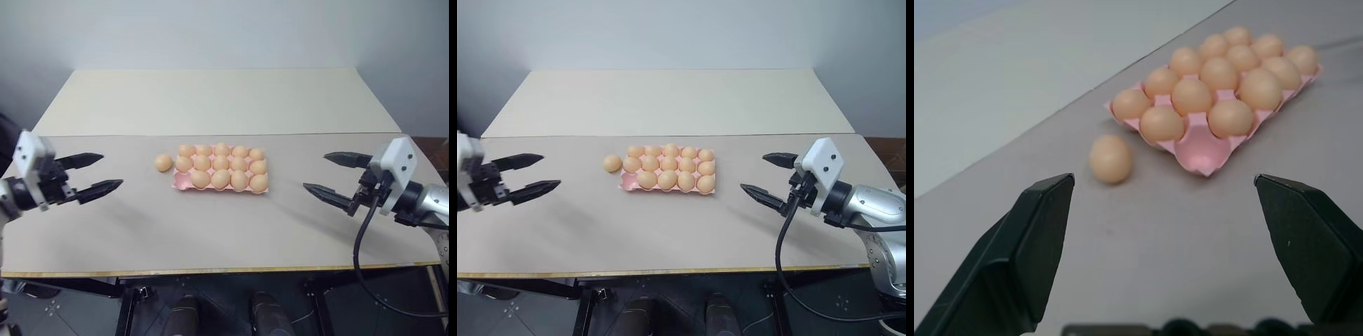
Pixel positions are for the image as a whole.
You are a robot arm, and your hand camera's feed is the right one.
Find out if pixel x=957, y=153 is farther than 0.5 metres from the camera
no
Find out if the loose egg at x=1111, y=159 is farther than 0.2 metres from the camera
yes
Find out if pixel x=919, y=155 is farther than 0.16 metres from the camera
yes
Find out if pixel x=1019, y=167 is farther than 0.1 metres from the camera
yes
